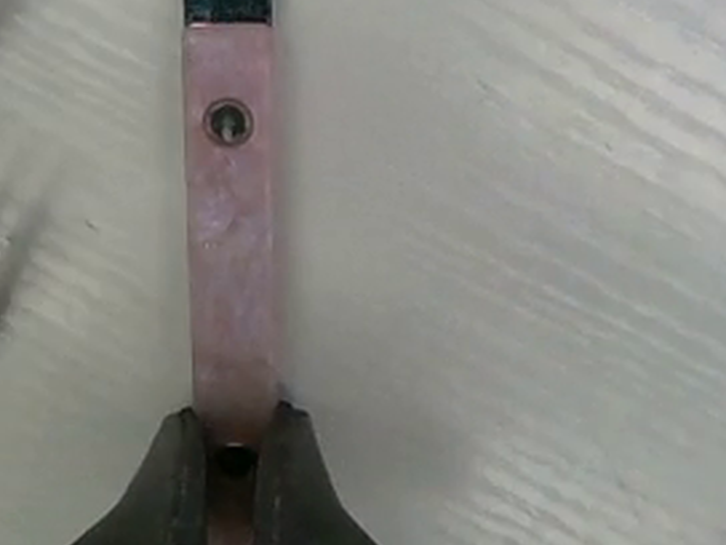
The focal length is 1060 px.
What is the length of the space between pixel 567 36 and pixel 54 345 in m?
0.08

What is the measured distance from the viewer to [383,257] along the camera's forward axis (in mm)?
144

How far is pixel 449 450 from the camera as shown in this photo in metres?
0.15

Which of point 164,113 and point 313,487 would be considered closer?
point 313,487

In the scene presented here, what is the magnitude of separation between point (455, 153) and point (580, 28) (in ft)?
0.07

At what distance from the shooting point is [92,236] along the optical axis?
0.14 meters

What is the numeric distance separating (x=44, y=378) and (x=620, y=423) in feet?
0.27

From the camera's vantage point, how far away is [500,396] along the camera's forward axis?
0.15 meters

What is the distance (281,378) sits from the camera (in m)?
0.15

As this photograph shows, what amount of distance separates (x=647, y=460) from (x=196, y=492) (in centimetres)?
7.3

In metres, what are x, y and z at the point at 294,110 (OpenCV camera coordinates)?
(-0.009, -0.021, 0.138)

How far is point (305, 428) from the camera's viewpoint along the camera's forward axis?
13.2cm

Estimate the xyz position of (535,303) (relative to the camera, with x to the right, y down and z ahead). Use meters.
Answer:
(0.023, 0.004, 0.147)

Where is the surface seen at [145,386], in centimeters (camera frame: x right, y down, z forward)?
(-3.1, 1.6, 14.7)

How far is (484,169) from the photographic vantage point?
142mm

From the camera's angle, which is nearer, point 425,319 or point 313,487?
point 313,487

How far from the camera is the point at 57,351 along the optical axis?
144 mm

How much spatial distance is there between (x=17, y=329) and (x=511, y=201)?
70mm

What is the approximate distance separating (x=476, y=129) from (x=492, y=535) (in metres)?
0.06

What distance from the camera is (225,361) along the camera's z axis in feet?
0.47

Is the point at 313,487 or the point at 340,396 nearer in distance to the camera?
the point at 313,487
